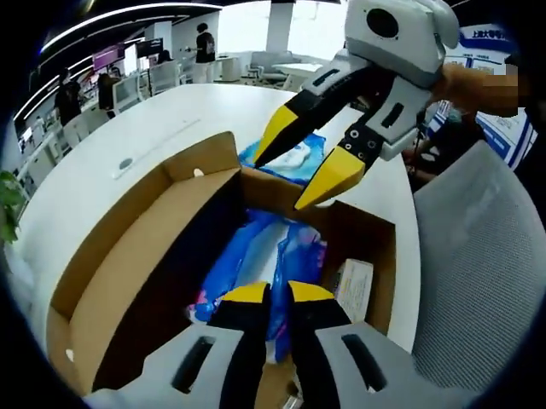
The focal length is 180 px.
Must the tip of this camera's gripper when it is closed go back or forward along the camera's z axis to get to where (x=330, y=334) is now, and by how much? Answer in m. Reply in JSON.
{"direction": "back", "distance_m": 0.073}

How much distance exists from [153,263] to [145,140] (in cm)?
42.9

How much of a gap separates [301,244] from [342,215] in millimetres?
43

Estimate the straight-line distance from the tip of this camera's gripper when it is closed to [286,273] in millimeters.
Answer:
9

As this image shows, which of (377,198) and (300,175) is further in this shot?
(377,198)

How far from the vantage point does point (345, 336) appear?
50 millimetres

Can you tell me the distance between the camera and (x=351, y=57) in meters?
0.102

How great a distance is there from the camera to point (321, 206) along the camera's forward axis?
0.154m

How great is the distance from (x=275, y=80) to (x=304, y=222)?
4188 millimetres

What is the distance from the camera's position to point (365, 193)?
290 millimetres

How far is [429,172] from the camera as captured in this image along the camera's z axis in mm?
698

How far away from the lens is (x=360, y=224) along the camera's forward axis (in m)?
0.147

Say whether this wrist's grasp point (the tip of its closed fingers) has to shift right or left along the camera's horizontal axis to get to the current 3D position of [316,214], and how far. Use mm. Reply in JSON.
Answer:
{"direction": "right", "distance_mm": 37}

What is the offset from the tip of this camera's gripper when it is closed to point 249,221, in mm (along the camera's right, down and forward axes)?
(-26, -32, 49)

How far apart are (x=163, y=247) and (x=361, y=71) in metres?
0.196

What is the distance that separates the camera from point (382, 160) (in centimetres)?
37.8

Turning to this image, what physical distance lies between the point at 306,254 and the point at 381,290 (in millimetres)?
71

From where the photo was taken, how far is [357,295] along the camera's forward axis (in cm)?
11.7

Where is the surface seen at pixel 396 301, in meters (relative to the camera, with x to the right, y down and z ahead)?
(0.148, 0.125, 0.167)

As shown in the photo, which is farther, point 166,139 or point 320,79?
point 166,139

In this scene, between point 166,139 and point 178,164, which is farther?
point 166,139

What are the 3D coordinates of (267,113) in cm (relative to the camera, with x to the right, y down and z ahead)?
(-3.4, -25.8, 47.8)

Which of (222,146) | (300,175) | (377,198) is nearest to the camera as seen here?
(222,146)

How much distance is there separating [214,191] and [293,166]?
0.487ft

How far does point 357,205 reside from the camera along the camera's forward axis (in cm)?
26.9

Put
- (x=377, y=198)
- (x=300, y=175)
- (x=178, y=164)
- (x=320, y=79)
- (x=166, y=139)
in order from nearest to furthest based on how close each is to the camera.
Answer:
1. (x=320, y=79)
2. (x=178, y=164)
3. (x=300, y=175)
4. (x=377, y=198)
5. (x=166, y=139)

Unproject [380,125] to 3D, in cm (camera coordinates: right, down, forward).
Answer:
(6.3, -4.8, 9.2)
